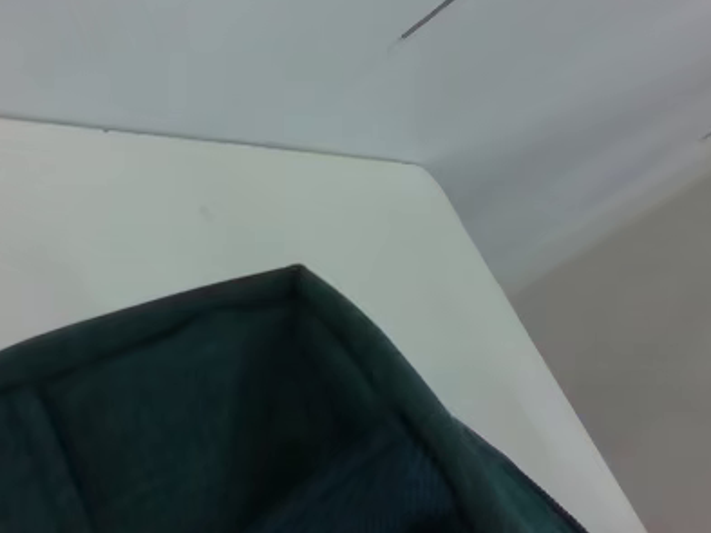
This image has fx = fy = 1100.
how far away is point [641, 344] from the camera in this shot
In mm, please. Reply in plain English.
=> From where the picture was taken, point [641, 344] is about 1680 mm away.
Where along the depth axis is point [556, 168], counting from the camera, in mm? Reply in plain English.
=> The distance between the camera and point [556, 168] comes out to 1061 mm.
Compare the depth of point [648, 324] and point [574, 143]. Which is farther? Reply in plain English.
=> Given point [648, 324] and point [574, 143], the farther one from the lens is point [648, 324].
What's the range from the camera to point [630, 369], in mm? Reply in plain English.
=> The image puts point [630, 369] at a depth of 1689 mm.
